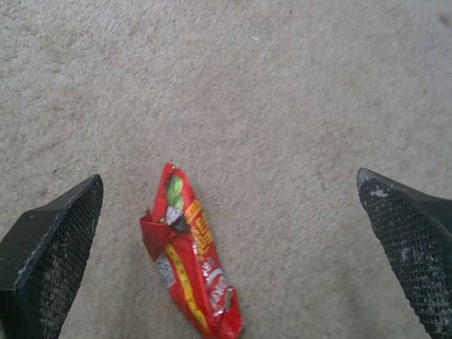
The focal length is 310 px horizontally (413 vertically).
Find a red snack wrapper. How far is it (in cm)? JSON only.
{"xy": [176, 232], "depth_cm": 14.8}
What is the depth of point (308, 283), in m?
0.173
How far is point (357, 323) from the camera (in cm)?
16.8
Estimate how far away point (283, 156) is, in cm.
20.5
